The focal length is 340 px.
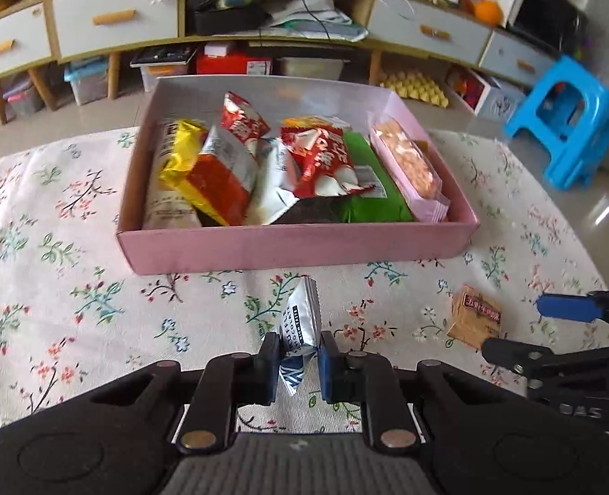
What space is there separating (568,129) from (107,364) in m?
1.781

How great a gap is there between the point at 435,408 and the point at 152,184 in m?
0.221

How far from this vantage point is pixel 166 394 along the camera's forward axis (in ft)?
0.245

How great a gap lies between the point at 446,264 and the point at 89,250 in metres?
0.279

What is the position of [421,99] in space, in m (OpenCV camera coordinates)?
(0.436, -0.552, 1.124)

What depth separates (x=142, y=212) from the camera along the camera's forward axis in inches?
8.15

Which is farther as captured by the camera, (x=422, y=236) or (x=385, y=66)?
(x=385, y=66)

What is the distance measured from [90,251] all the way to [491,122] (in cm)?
145.1

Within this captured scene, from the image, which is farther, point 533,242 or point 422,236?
point 533,242

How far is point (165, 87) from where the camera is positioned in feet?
0.912

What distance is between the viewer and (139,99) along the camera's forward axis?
0.897 metres

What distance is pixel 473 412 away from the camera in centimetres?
6.3

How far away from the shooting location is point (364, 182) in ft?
0.749

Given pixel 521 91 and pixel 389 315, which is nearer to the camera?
pixel 389 315

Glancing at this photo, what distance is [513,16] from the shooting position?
806mm

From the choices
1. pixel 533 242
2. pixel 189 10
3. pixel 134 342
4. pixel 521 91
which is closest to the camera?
pixel 134 342

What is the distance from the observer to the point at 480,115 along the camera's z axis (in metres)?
1.180

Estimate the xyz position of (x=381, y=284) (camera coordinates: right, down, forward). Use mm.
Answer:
(55, 27, 239)

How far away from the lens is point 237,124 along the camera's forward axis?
0.240 metres

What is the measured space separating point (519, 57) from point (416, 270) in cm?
131.2

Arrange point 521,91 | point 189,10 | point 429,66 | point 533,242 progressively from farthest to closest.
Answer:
1. point 429,66
2. point 521,91
3. point 189,10
4. point 533,242

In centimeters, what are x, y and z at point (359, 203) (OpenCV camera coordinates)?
(3.7, -2.9, 22.3)

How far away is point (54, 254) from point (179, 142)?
126 mm
